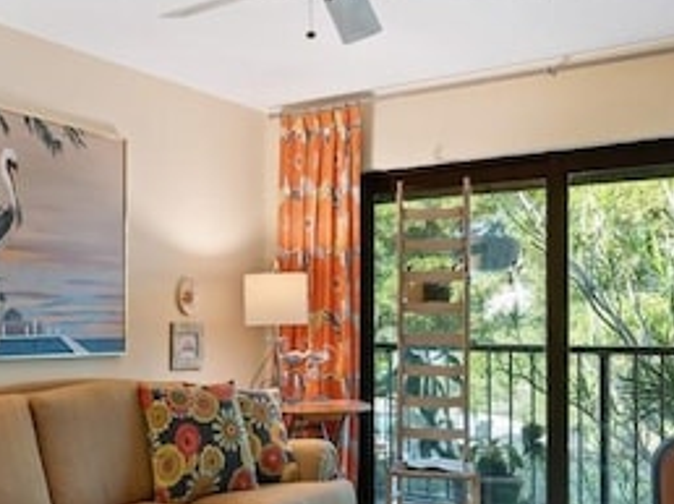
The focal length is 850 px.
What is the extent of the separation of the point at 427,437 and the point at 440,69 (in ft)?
6.24

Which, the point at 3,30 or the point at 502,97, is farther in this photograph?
the point at 502,97

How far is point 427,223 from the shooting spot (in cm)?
483

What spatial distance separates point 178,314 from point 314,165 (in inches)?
49.0

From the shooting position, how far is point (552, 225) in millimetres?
4631

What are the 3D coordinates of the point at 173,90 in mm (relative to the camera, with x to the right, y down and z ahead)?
(-895, -868, 4561)

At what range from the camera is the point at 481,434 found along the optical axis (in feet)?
16.2

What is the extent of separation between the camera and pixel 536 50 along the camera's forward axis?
429 centimetres

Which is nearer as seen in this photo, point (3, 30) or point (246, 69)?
point (3, 30)

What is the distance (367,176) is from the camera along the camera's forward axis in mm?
5127

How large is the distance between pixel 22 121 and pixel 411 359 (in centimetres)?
251

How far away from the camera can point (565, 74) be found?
14.9 feet

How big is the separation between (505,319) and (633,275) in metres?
0.67

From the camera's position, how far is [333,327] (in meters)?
4.96

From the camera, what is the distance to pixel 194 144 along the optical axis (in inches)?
185

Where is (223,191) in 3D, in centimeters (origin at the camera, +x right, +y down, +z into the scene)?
(-68, -34, 491)

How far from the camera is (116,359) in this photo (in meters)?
4.04

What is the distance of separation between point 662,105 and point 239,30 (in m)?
2.02

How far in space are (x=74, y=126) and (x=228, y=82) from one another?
1.04 metres

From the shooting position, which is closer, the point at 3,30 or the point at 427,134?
the point at 3,30

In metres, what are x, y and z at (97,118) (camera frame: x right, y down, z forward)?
(-1.17, -0.64, 4.03)
